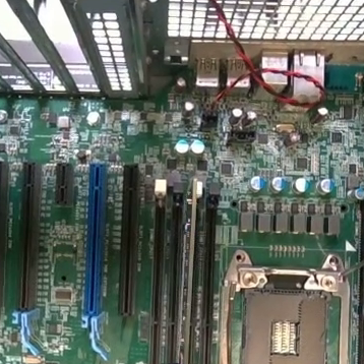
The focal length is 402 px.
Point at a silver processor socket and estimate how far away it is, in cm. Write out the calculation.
Pixel: (286, 327)
Opposite edges: (222, 336), (348, 338)
Apparent size = sqrt((348 - 222)^2 + (338 - 336)^2) = 126 px
Actual size: about 7.7 cm
Distance from the camera = focal length * actual size / apparent size = 402 * 7.7 / 126 = 24.6 cm
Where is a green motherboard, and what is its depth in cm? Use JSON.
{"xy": [62, 277], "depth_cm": 24.8}
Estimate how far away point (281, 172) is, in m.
0.247
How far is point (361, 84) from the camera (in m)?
0.245
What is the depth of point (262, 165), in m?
0.247
